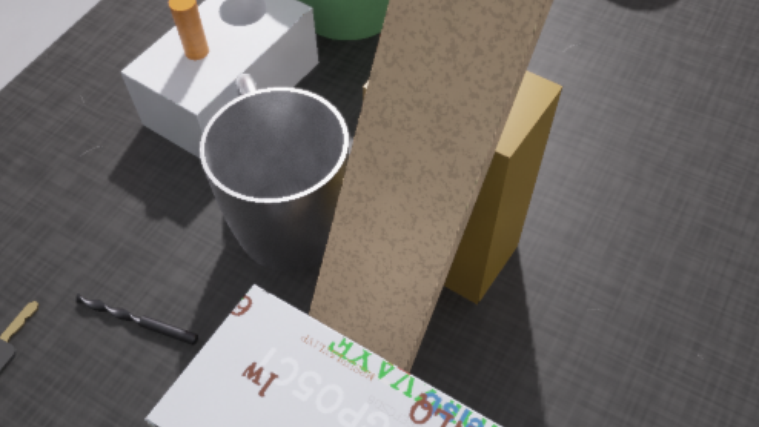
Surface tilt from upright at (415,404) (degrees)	90
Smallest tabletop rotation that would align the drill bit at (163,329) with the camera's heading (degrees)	69
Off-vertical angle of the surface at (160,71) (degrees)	90
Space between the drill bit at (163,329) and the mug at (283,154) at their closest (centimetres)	5.4
